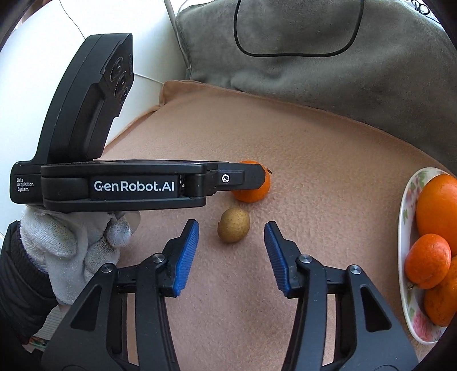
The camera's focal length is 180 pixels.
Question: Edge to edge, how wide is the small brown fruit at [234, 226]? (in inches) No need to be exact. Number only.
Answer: 1

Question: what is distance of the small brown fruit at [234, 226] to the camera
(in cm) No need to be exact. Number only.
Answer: 13

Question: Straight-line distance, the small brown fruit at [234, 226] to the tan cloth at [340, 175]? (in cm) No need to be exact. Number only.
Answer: 12

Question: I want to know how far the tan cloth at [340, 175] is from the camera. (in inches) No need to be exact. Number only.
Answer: 6

